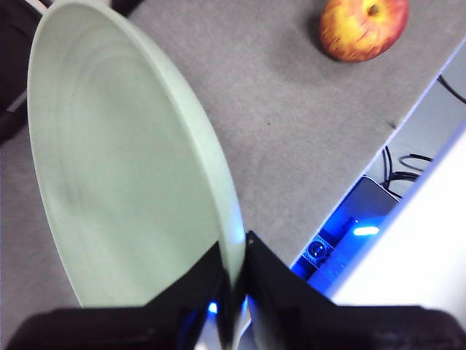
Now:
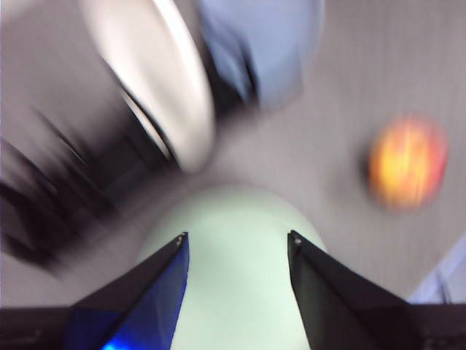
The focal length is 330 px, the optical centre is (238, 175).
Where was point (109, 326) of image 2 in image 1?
on the gripper
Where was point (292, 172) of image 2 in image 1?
[242, 64]
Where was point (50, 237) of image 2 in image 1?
out of view
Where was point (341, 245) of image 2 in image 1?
[300, 137]
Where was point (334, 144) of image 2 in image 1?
[285, 25]
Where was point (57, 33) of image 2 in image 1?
out of view
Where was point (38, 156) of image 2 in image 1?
out of view
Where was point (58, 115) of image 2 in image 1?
out of view
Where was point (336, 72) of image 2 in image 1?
out of view
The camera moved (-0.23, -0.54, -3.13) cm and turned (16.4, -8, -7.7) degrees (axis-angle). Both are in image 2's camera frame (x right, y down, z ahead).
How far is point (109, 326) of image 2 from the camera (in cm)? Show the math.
In image 1: it moves with the camera, so can't triangulate
Depth ≈ 6.8 cm
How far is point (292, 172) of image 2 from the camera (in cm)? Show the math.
In image 1: (242, 64)
Lens distortion: small
With the camera's turn undone = (242, 64) rotated by (-16.4, 8, 7.7) degrees = (295, 166)
Disparity in y = 166 - 172 = -6 px, too small to triangulate
Depth ≈ 38.8 cm
